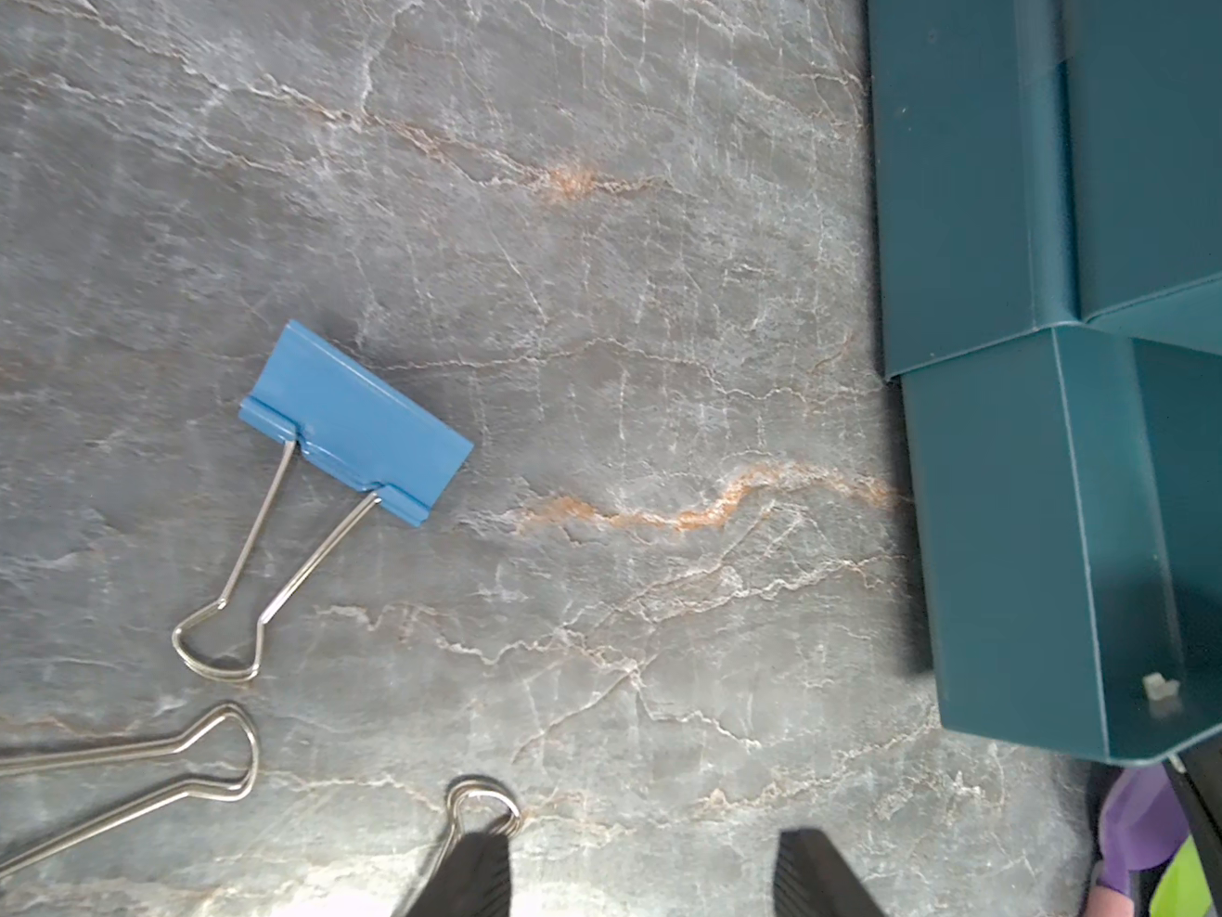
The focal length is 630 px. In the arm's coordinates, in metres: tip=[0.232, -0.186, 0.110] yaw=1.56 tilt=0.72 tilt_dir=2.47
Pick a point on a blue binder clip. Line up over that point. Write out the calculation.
Blue binder clip: pixel (324, 406)
Going straight down, the gripper lands at: (470, 720)
Error right in the image ≈ -0.041 m
Error up in the image ≈ 0.080 m
Image right, in the arm's axes = (cos(yaw), sin(yaw)) = (cos(1.56), sin(1.56)) = (0.011, 1.000)
Image up, in the arm's axes = (-sin(yaw), cos(yaw)) = (-1.000, 0.011)
Move = error right * image right + error up * image up = -0.041 * (0.011, 1.000) + 0.080 * (-1.000, 0.011) = (-0.080, -0.040) m
Target = tip + move = (0.232, -0.186) + (-0.080, -0.040) = (0.152, -0.226) m
Length of the move = sqrt((-0.080)^2 + (-0.040)^2) = 0.089 m
Lined up already (within 0.02 m)? 0.089 >= 0.02, so no
